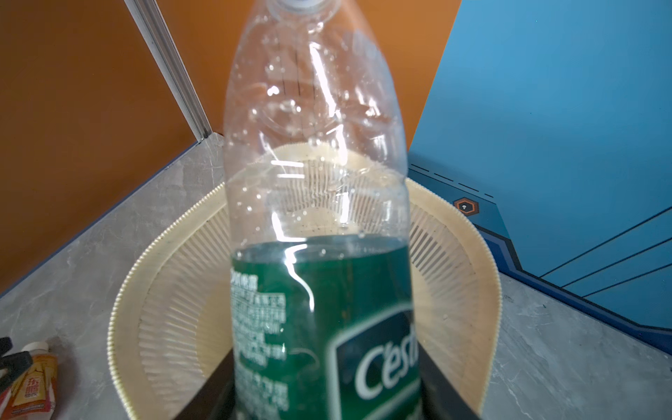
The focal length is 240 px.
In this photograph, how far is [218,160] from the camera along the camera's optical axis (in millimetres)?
666

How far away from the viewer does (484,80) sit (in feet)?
0.997

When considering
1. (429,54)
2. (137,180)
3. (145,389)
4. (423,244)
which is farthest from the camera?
(137,180)

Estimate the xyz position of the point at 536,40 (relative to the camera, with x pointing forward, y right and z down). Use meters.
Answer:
(0.256, 0.226, -0.166)

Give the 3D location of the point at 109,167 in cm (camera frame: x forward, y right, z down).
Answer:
(58.4, -54.1, -8.5)

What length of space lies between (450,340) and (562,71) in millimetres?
299

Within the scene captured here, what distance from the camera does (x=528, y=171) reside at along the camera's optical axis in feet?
1.152

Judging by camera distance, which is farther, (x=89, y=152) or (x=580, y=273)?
(x=89, y=152)

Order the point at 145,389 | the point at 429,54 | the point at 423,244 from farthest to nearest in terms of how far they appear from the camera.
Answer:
the point at 429,54
the point at 423,244
the point at 145,389

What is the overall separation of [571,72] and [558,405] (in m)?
0.459

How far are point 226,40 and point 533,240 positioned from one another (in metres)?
0.690

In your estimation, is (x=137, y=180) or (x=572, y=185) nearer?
(x=572, y=185)

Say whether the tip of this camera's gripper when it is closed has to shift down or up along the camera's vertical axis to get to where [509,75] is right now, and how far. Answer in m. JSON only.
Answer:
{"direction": "up", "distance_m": 0.197}

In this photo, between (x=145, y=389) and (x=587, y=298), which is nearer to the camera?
(x=145, y=389)

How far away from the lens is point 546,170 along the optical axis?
0.338 metres

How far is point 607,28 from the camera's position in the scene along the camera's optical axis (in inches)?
8.92

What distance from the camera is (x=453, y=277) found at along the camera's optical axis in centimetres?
22.5

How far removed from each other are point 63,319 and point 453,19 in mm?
774

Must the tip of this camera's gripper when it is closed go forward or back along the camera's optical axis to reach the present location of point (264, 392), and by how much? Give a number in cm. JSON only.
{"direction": "back", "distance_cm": 4.1}

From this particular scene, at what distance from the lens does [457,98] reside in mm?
334

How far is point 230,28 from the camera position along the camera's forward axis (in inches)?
17.90

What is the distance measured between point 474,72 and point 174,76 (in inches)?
27.01

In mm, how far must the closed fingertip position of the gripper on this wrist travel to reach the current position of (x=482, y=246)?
160

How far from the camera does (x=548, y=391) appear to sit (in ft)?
1.253

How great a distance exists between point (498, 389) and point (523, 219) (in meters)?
0.265

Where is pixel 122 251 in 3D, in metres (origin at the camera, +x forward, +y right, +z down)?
(0.511, -0.446, 0.096)

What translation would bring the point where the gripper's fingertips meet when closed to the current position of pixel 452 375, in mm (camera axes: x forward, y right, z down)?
(77, 91, 66)
